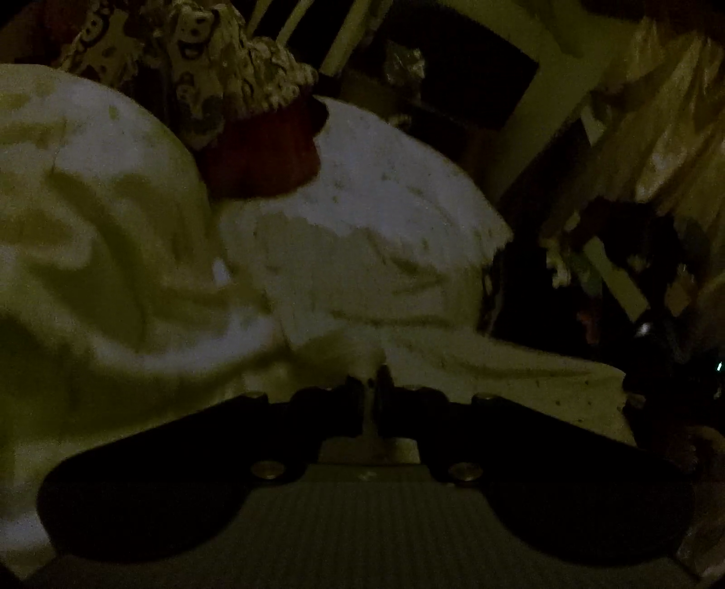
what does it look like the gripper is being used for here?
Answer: it seems to be handling the pale bedding, maybe to straighten or make the bed.
Please give distance of the red cloth at (x=268, y=153) from the point at (x=204, y=68). In inches, please. A rough figure will do.
Answer: About 10 inches
camera to the red cloth at (x=268, y=153) distance pls
In inches, please. A rough figure will do.
Answer: About 23 inches
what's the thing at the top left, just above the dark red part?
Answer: it's a bunched-up piece of fabric with a cartoon-like print on it.
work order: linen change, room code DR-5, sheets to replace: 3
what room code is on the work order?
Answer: room code DR-5
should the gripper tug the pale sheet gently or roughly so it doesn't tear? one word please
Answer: gently
Estimate, in the real 3D scene, the distance from the point at (x=395, y=504) to the pale bed sheet at (x=113, y=280). In inches, please. A rough figure will do.
Answer: About 7 inches
depth from camera for the point at (x=204, y=68)
In inches, please. A rough figure will do.
Answer: About 14 inches
